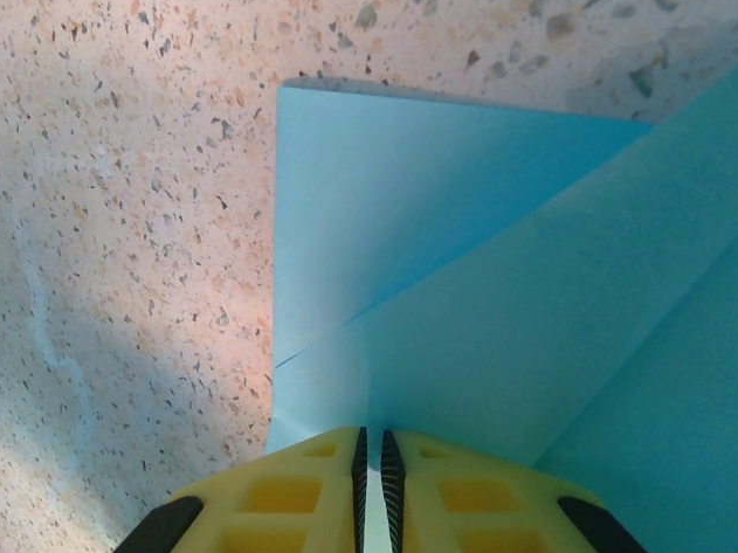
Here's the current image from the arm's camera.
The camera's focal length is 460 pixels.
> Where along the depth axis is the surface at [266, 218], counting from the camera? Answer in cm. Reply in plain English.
The surface at [266, 218] lies at roughly 9.3 cm from the camera.
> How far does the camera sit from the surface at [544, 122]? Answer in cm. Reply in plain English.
The surface at [544, 122] sits 6.2 cm from the camera.
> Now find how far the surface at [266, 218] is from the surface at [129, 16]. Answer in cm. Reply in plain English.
The straight-line distance between the surface at [129, 16] and the surface at [266, 218] is 5.3 cm.
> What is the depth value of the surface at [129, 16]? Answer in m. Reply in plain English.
The distance from the camera to the surface at [129, 16] is 0.097 m.
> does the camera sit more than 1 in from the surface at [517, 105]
Yes
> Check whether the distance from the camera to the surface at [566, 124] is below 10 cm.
Yes
